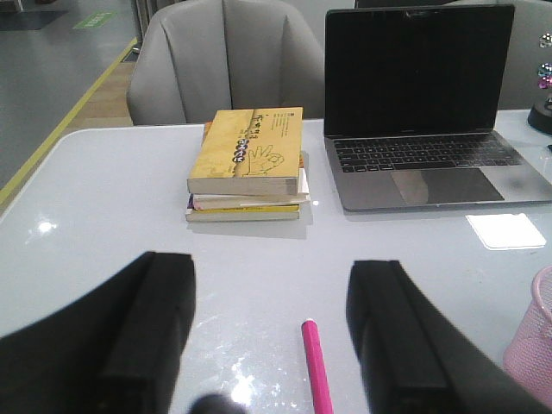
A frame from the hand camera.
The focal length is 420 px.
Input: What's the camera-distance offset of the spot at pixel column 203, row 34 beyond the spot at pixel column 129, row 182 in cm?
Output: 36.0 cm, approximately.
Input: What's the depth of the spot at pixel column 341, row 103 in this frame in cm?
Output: About 72.4 cm.
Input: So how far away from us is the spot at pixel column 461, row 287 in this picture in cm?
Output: The spot at pixel column 461, row 287 sits about 47.0 cm away.
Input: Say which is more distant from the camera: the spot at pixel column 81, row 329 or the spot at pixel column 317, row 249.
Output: It would be the spot at pixel column 317, row 249.
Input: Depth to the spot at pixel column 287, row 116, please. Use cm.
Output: 68.2 cm from the camera.
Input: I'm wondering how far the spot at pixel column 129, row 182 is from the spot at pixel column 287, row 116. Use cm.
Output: The distance is about 26.9 cm.
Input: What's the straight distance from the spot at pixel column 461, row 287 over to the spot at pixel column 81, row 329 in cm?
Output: It's about 46.8 cm.
